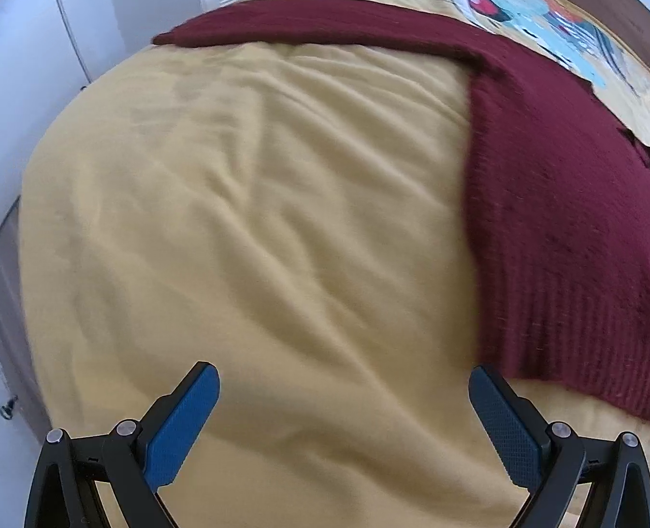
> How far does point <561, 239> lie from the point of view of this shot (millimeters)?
164 mm.
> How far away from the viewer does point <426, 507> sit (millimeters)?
116 mm.
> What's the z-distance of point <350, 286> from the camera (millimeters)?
165 mm.
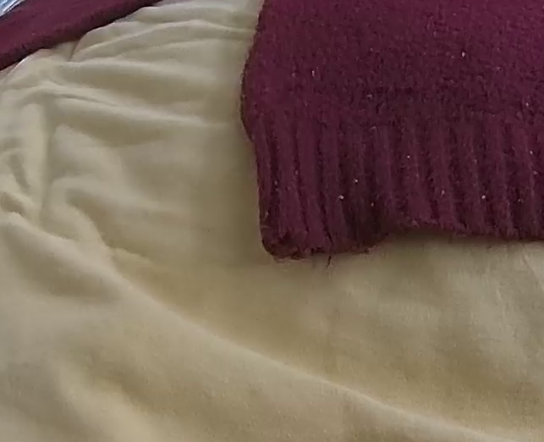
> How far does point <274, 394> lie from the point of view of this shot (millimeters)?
192 mm.
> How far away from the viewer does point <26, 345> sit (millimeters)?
235 mm.
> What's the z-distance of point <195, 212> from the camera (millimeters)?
263 mm.
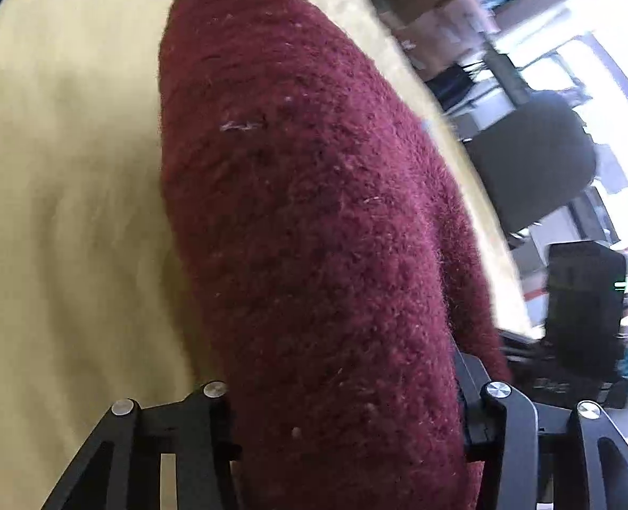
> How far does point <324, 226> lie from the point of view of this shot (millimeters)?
70 mm.
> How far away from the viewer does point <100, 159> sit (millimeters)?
164 mm.
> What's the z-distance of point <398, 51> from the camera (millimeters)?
753 mm.
